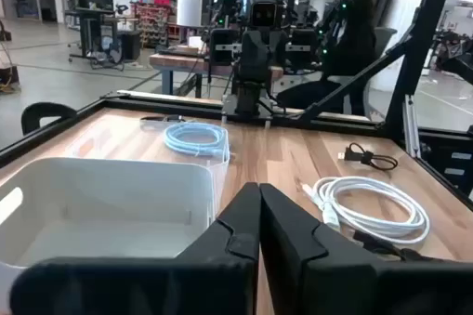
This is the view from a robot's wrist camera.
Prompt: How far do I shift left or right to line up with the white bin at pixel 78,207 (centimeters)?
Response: left by 19.0cm

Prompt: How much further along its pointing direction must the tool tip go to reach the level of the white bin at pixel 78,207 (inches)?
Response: 8.3in

